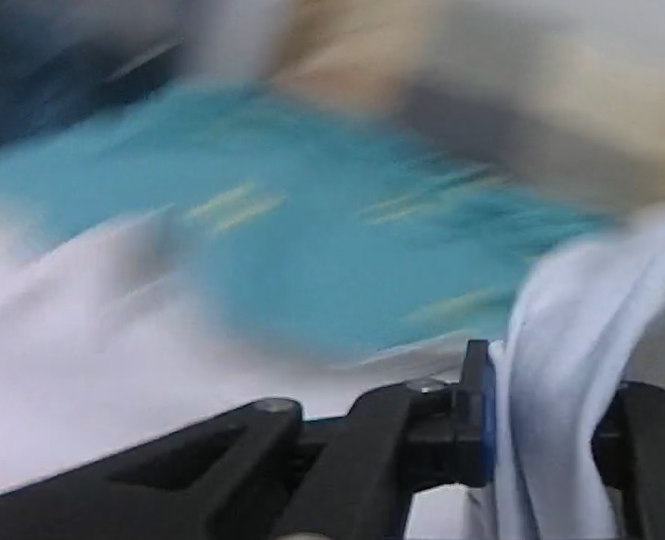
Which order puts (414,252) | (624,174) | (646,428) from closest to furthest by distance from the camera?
(646,428) < (414,252) < (624,174)

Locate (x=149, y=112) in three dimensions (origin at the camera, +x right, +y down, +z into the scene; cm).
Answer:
(-18.5, -14.8, 65.5)

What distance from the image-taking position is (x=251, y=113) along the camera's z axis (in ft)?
2.391

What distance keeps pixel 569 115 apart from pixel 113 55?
1.957 ft

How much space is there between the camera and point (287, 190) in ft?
1.864

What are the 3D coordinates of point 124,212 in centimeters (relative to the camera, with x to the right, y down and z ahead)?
(-13.9, -3.5, 44.4)

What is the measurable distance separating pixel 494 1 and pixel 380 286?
1.948ft

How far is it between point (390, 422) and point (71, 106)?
87.3 centimetres

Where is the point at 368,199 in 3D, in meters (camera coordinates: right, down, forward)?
(0.031, -0.061, 0.597)

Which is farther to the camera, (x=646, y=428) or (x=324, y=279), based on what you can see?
(x=324, y=279)

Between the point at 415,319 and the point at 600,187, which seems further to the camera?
the point at 600,187

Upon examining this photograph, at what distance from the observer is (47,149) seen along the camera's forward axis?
497mm

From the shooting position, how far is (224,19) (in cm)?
117.4

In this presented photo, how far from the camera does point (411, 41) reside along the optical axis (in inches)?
32.90

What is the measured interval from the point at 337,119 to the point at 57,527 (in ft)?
2.304

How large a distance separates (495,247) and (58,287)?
0.381 m

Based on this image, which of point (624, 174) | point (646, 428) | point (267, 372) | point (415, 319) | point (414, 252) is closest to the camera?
point (646, 428)

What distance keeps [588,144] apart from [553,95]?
0.259 ft

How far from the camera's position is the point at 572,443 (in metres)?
0.091

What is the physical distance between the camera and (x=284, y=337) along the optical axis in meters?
0.318

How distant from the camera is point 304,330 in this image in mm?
382

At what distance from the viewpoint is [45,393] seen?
0.767ft

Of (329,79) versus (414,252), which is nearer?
(414,252)
